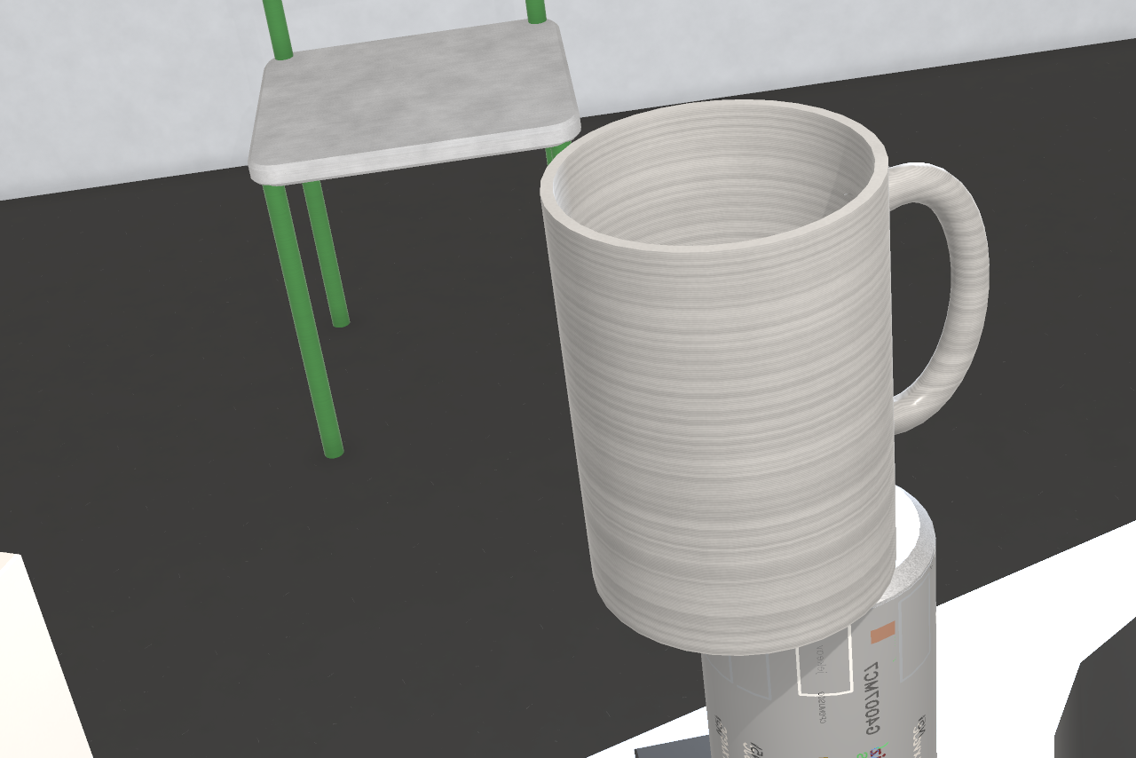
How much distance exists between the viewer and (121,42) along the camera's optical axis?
10.649 feet

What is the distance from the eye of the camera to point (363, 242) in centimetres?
304.8

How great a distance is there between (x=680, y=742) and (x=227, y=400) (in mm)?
2096

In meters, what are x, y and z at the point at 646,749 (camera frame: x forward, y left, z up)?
(0.625, -0.028, -0.134)

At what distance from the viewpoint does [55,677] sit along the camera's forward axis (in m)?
0.48

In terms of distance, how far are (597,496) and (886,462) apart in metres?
0.07

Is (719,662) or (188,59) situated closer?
(719,662)

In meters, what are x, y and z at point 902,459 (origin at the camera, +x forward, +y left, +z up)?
(2.310, -0.446, -0.107)

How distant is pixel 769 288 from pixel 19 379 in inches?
101.33

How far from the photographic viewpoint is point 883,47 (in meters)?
3.38

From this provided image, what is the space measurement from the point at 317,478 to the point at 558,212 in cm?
207.9

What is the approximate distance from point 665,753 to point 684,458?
25.2cm

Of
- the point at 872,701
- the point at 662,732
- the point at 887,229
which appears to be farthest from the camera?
the point at 662,732

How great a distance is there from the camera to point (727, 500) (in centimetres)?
40.2

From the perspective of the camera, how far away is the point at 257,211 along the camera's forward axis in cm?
320.8

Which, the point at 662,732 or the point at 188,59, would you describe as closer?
the point at 662,732

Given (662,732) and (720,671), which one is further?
(662,732)

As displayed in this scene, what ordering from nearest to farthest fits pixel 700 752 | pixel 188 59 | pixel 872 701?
pixel 872 701 → pixel 700 752 → pixel 188 59

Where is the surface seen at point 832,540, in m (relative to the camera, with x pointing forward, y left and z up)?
(0.415, -0.063, -0.039)

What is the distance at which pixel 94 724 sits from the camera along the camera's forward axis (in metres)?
2.05

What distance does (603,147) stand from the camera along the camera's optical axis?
0.43 m

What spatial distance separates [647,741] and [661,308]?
1.385 ft

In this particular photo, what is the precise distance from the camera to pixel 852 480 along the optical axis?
41.1cm
